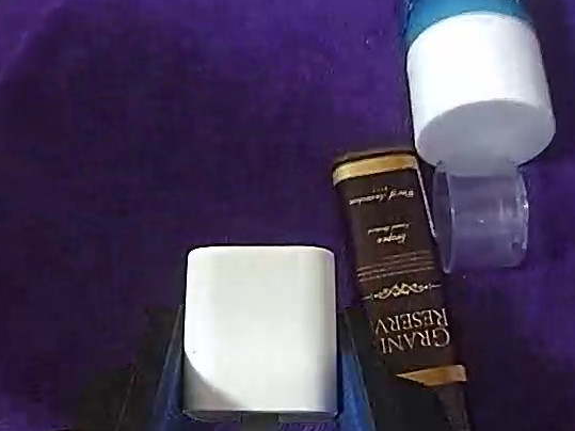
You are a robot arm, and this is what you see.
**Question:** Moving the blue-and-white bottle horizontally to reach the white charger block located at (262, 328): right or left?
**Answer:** Left

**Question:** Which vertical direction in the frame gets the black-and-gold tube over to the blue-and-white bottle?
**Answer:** Up

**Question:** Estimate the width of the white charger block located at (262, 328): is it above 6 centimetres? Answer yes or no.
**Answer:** No

